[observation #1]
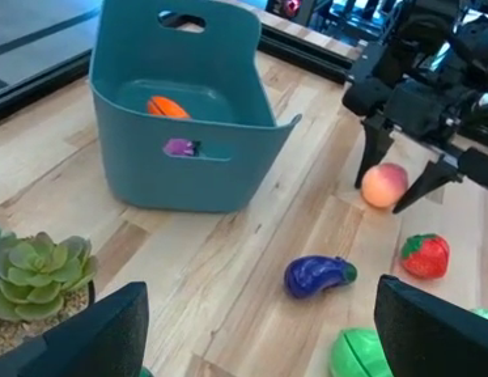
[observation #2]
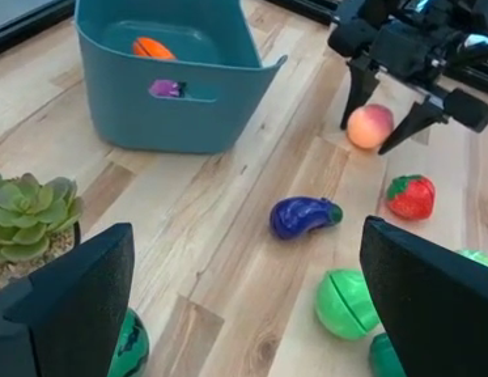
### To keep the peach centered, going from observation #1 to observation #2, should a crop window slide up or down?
up

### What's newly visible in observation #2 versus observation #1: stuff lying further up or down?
down

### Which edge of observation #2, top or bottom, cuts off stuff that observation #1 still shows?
top

